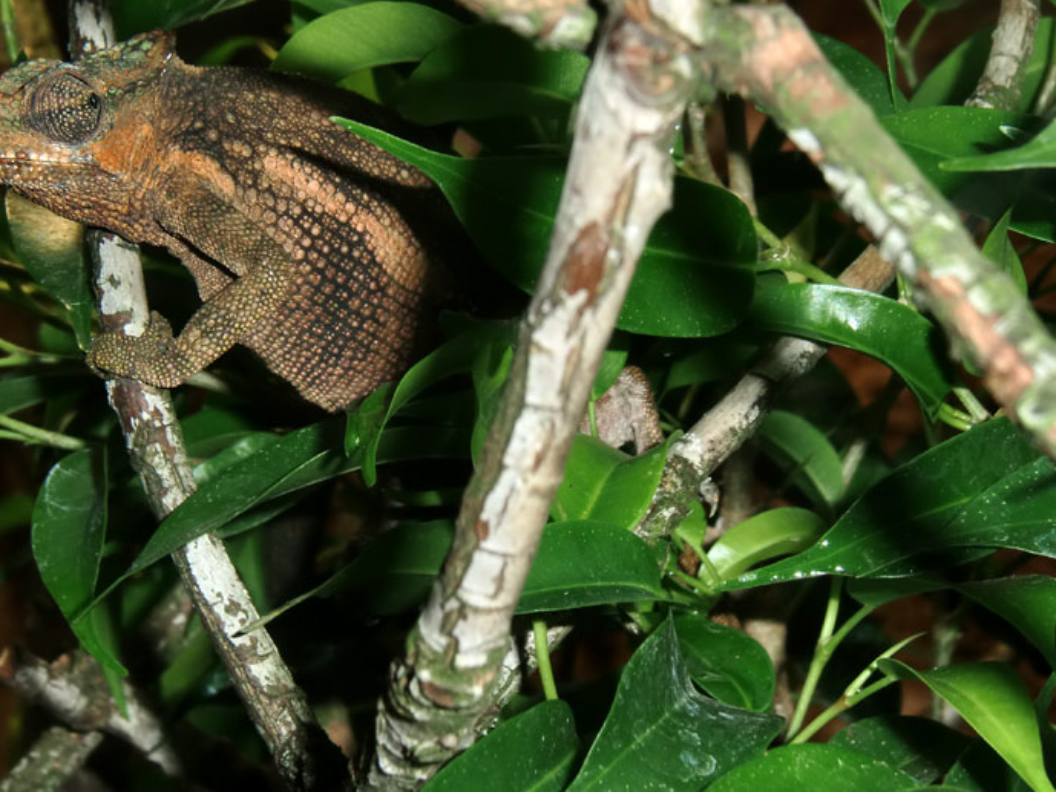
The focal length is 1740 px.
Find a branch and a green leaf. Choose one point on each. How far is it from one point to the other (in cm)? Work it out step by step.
Branch: pixel (742, 409), depth ~ 35.1 cm
Green leaf: pixel (77, 552), depth ~ 37.0 cm
Offset across the image ~ 14.1 cm
Depth offset = 37.0 - 35.1 = 1.9 cm
Straight-line distance = sqrt(offset across the image**2 + depth offset**2) = sqrt(14.1**2 + 1.9**2) = 14.2 cm
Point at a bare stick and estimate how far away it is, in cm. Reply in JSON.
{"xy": [86, 702], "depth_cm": 46.0}
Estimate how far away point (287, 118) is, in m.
0.398
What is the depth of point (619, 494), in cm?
32.2
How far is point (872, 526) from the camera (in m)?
0.326
